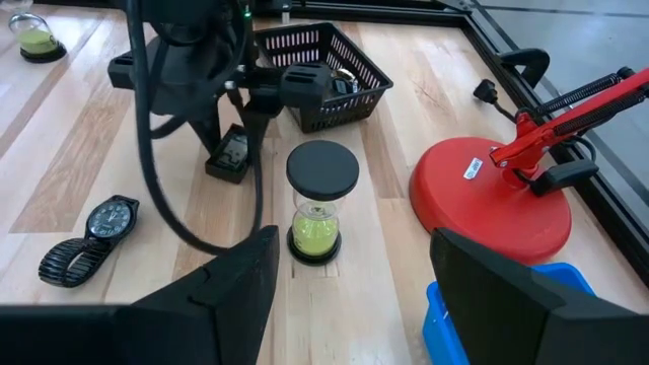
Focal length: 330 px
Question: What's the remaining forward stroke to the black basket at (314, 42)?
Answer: 0.384m.

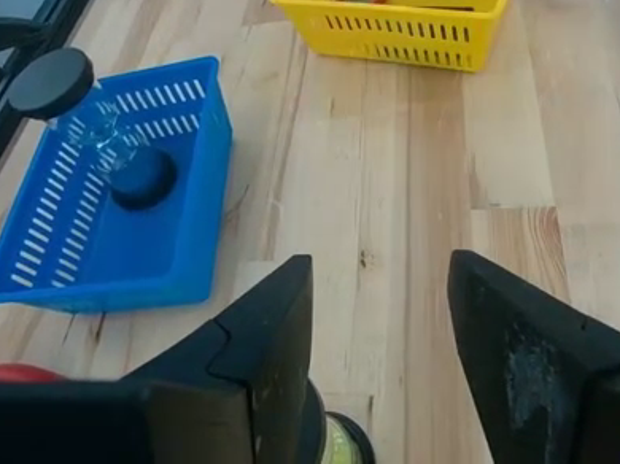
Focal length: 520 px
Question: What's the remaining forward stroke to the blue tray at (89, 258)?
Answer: 0.190m.

